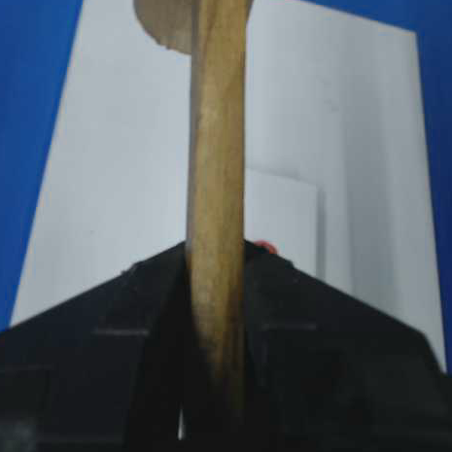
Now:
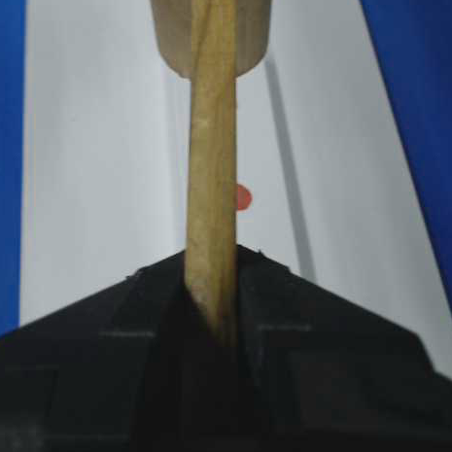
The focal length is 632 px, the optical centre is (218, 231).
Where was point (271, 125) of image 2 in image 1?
hidden
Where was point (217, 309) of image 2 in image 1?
moved
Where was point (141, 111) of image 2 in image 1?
[154, 224]
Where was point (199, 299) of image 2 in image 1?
moved
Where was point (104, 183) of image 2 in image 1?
hidden
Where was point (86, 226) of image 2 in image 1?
hidden
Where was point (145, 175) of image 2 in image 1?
hidden
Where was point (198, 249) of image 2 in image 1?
moved
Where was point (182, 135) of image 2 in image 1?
hidden
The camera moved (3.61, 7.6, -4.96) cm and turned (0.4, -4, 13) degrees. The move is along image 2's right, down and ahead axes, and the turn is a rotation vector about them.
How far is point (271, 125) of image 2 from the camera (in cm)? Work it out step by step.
Match in image 1: hidden, so can't triangulate
Estimated depth ≈ 36.6 cm
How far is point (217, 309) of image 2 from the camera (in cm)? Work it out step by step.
Match in image 1: it moved, so can't triangulate
Estimated depth ≈ 12.0 cm
